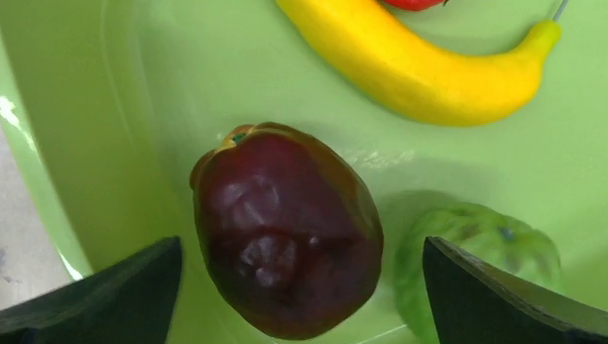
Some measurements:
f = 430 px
The distance from the camera to the yellow banana at 396,44 is 185 mm.
Between the spot at pixel 66,105 and the spot at pixel 409,129, the one that comes first in depth is the spot at pixel 66,105.
The estimated distance from the spot at pixel 409,129 to the spot at pixel 66,105 is 158 mm.
The depth of the dark purple plum at 286,229 is 147 mm.
The image puts the green tray at 77,79 at a depth of 157 mm.
Behind the spot at pixel 532,343, at a greater camera distance, sits the spot at pixel 340,136, by 143 mm.
From the lens, the spot at pixel 195,290 is about 197 mm away.
The spot at pixel 85,263 has a depth from the camera of 135 mm.
